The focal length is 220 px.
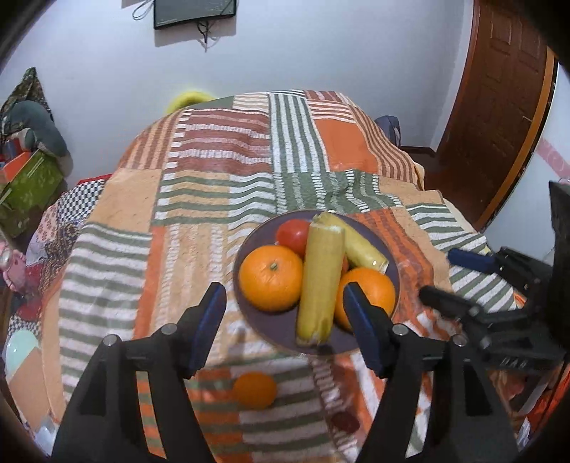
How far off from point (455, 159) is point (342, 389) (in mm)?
2178

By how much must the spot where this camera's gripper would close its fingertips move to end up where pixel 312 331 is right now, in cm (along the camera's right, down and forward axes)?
(2.3, 5.3, 4.5)

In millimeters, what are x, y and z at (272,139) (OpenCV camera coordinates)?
(-28, -184, 416)

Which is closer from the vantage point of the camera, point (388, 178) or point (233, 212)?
point (233, 212)

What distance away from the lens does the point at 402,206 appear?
336 mm

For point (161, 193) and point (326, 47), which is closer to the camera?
point (161, 193)

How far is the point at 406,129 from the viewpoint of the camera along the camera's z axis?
152.5 centimetres

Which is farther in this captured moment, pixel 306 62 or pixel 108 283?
pixel 306 62

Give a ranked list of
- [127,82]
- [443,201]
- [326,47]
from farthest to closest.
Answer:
[326,47], [127,82], [443,201]

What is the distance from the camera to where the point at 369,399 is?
0.488 feet

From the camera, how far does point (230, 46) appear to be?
786mm

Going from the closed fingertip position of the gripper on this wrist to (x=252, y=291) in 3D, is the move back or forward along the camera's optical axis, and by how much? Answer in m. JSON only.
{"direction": "forward", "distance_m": 0.063}

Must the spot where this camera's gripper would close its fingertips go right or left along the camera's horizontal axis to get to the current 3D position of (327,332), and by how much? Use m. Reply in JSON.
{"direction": "right", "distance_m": 0.037}

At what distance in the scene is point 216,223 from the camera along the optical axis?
0.300m

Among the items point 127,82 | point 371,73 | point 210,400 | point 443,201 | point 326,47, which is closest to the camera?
point 210,400

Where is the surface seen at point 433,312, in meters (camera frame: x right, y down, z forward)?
(0.178, 0.099, 0.207)

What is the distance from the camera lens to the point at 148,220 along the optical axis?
0.917 ft

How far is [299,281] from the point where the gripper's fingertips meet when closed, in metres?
0.073

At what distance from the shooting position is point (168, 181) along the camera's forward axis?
0.317 meters

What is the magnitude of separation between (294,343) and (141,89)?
1.274 m

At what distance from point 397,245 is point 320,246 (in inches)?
6.17

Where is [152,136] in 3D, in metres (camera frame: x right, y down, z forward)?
(-0.259, -0.180, 0.339)

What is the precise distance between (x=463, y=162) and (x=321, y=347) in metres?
2.114

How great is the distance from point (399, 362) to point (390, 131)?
4.843 feet

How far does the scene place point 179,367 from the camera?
6.1 cm

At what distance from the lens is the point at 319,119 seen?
474 mm

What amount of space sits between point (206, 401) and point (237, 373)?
4.5 cm
